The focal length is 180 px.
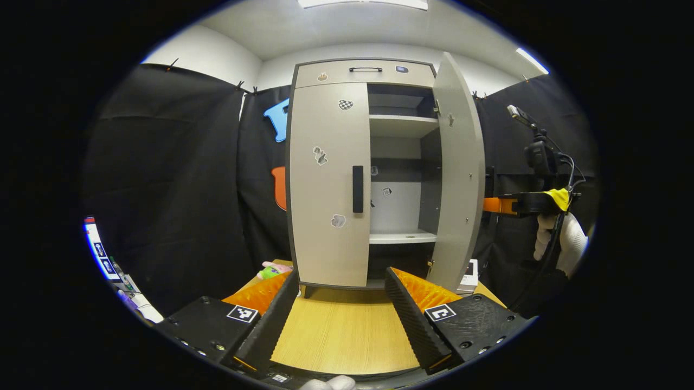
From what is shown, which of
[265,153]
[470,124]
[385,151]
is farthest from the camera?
[265,153]

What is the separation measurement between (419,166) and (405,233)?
36.0cm

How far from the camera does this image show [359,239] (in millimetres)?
518

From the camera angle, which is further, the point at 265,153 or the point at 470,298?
the point at 265,153

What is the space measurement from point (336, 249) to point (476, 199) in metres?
0.43

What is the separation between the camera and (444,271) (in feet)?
1.32

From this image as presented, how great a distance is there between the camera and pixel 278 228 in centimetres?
99.7

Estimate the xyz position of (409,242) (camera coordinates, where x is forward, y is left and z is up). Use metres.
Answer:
(0.526, -0.210, -0.168)

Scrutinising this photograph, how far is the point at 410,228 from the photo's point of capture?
783 mm

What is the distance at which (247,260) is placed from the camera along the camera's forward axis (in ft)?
3.14

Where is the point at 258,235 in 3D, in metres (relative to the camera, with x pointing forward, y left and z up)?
(1.003, 0.565, -0.284)

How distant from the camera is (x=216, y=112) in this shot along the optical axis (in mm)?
677

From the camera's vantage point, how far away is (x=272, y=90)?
933 mm

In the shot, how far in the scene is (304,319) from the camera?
480 millimetres

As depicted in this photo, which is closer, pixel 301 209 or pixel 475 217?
pixel 475 217

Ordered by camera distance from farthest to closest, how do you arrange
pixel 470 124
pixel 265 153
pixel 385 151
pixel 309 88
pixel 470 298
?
pixel 265 153 → pixel 385 151 → pixel 309 88 → pixel 470 124 → pixel 470 298

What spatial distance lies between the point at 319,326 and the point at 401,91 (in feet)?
3.27

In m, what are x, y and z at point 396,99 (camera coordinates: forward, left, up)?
(0.587, -0.209, 0.456)

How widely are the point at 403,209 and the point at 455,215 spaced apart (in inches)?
15.15

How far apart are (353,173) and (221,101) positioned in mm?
1001

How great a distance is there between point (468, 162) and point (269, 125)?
110.8cm

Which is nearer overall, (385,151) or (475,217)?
(475,217)

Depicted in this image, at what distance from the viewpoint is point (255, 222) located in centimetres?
99.2
